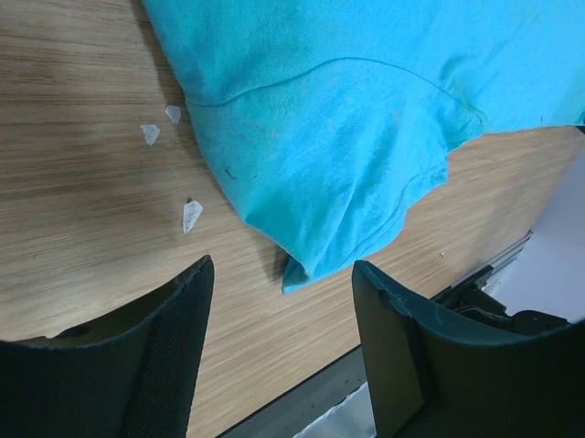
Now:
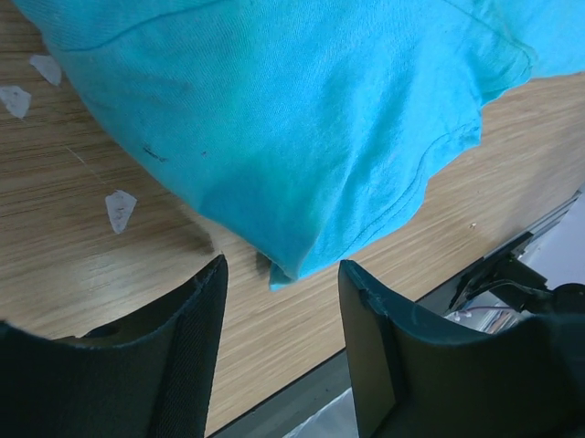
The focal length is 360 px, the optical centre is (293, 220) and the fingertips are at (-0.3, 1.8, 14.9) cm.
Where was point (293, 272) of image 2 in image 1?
[310, 272]
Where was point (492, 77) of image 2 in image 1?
[454, 131]
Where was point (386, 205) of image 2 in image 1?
[375, 227]
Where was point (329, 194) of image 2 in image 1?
[337, 213]
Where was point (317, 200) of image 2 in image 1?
[328, 217]
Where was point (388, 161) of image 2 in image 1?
[378, 191]
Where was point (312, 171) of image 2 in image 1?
[325, 195]
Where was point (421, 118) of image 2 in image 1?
[403, 159]
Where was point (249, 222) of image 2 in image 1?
[280, 230]
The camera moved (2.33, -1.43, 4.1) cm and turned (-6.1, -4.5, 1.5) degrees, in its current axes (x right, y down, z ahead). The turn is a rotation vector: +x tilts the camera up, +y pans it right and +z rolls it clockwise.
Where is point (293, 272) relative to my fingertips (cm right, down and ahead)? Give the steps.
Match in image 1: (310, 272)
Lens distortion: small
With the camera's turn undone = (310, 272) rotated by (6.1, 4.5, -1.5) degrees = (339, 233)
Parallax in x = 339 − 293 = 46 px
Pixels from centre = 339 − 293 = 46 px
Depth = (focal length × move right − pixels from centre × move ahead) / parallax = (360 × 2.33 − 46 × 4.1) / 46 = (838.8 − 188.6) / 46 = 650.2 / 46 = 14.1 cm
Right of the camera = (x − centre x) × depth / focal length = (293 − 293) × 14.1 / 360 = 0.0 cm
Down from the camera = (y − centre y) × depth / focal length = (272 − 220) × 14.1 / 360 = 2.0 cm
Offset = (right, down, depth) − fingertips = (0.0, 2.0, 14.1) − (-0.3, 1.8, 14.9) = (0.3, 0.2, -0.8) cm
Between the fingers? yes
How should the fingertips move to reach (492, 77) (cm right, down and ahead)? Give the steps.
Match in image 1: (454, 131)
Lens distortion: small
With the camera's turn undone = (454, 131) rotated by (6.1, 4.5, -1.5) degrees = (492, 80)
Parallax in y = 80 − 77 = 3 px, too small to triangulate
Estimated depth ≈ 18.1 cm
Right of the camera = (x − centre x) × depth / focal length = (492 − 293) × 18.1 / 360 = 10.0 cm
Down from the camera = (y − centre y) × depth / focal length = (77 − 220) × 18.1 / 360 = -7.2 cm
Offset = (right, down, depth) − fingertips = (10.0, -7.2, 18.1) − (-0.3, 1.8, 14.9) = (10.3, -9.0, 3.2) cm
Between the fingers? no
